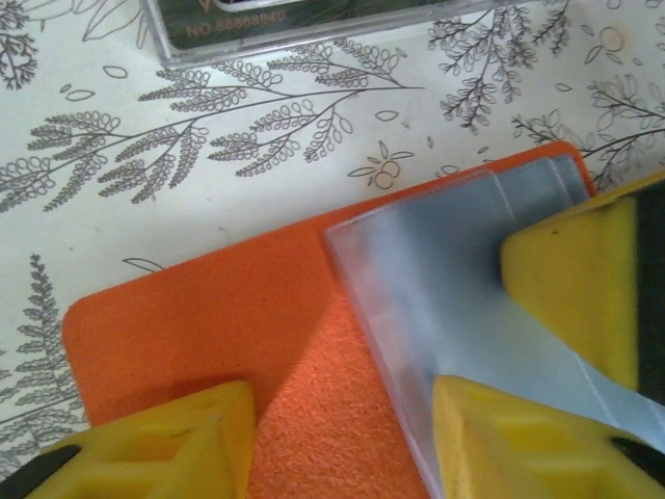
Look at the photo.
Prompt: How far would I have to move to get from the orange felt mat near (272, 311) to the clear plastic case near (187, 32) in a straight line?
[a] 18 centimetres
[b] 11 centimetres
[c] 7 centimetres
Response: c

